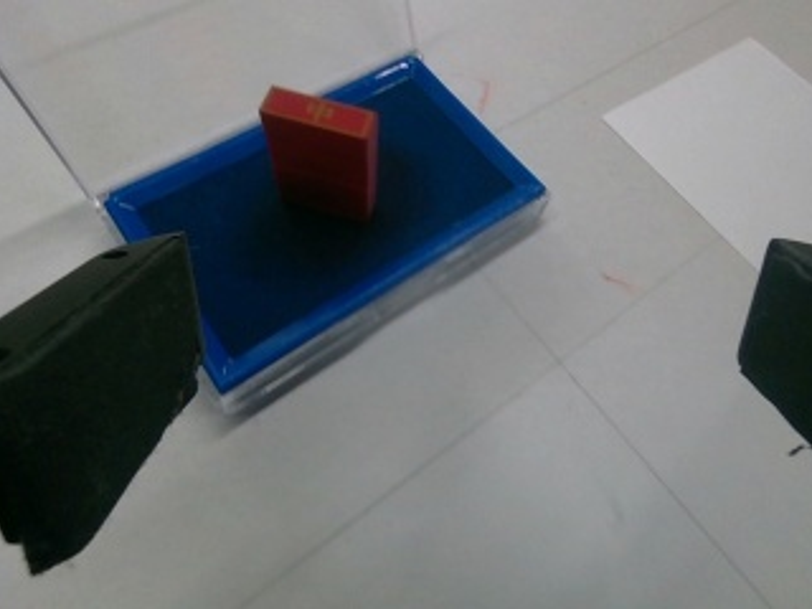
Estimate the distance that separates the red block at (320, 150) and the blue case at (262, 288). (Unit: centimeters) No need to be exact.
Roughly 5 centimeters.
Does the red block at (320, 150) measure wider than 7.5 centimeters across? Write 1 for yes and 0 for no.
0
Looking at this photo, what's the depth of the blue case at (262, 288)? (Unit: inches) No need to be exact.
About 7 inches from the camera.
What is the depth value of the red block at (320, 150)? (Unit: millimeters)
Maybe 166 millimeters.
